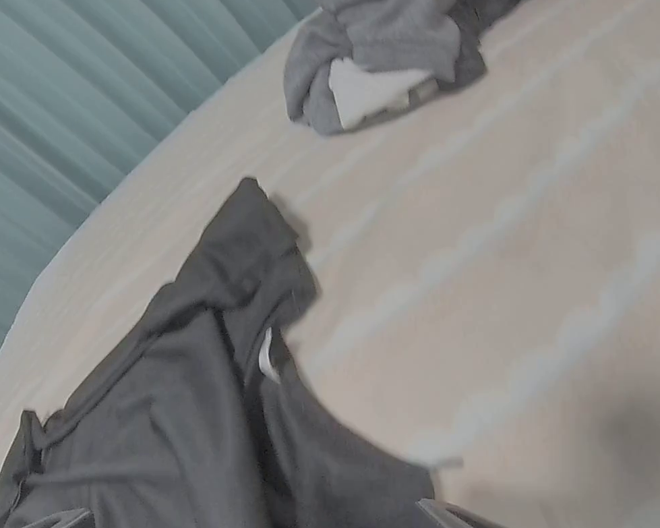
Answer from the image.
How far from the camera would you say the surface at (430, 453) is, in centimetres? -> Roughly 12.7 cm from the viewpoint.
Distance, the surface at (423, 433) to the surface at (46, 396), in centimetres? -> roughly 47.6 cm
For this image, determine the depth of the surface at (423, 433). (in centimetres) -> Roughly 13.4 cm from the viewpoint.
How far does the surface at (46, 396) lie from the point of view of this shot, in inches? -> Close to 13.4 in.
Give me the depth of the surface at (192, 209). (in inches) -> Depth: 17.1 in.
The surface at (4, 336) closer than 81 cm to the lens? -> Nope.
